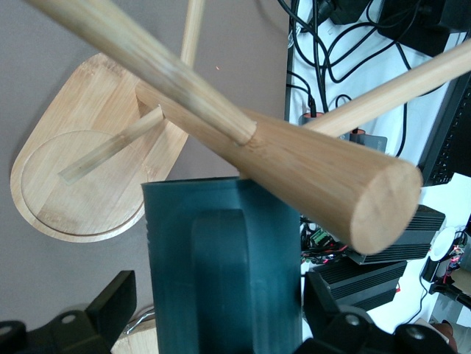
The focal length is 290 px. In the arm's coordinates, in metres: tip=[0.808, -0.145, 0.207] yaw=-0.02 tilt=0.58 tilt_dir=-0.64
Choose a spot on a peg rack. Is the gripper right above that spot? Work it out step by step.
Peg rack: at (294, 158)
Spot straight below the gripper: (145, 175)
Error right in the image: about 0.000 m
Error up in the image: about 0.096 m
Image right, in the arm's axes = (cos(yaw), sin(yaw)) = (cos(-0.02), sin(-0.02)) = (1.000, -0.020)
Image up, in the arm's axes = (-sin(yaw), cos(yaw)) = (0.020, 1.000)
Move = error right * image right + error up * image up = 0.000 * (1.000, -0.020) + 0.096 * (0.020, 1.000) = (0.002, 0.096) m
New position = tip + move = (0.808, -0.145) + (0.002, 0.096) = (0.810, -0.049) m
Distance to move = sqrt(0.002^2 + 0.096^2) = 0.096 m
Lined up (within 0.02 m)? 0.096 >= 0.02, so no
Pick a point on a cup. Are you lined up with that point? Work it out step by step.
Cup: at (221, 265)
Spot straight below the gripper: (145, 175)
Error right in the image: about -0.016 m, ignoring height (the point only appears right of the landing spot because of the viewpoint)
Error up in the image: about 0.054 m, ignoring height (the point only appears below the landing spot because of the viewpoint)
Image right, in the arm's axes = (cos(yaw), sin(yaw)) = (cos(-0.02), sin(-0.02)) = (1.000, -0.020)
Image up, in the arm's axes = (-sin(yaw), cos(yaw)) = (0.020, 1.000)
Move = error right * image right + error up * image up = -0.016 * (1.000, -0.020) + 0.054 * (0.020, 1.000) = (-0.015, 0.054) m
New position = tip + move = (0.808, -0.145) + (-0.015, 0.054) = (0.793, -0.091) m
Distance to move = sqrt((-0.015)^2 + 0.054^2) = 0.056 m
Lined up (within 0.02 m)? 0.056 >= 0.02, so no
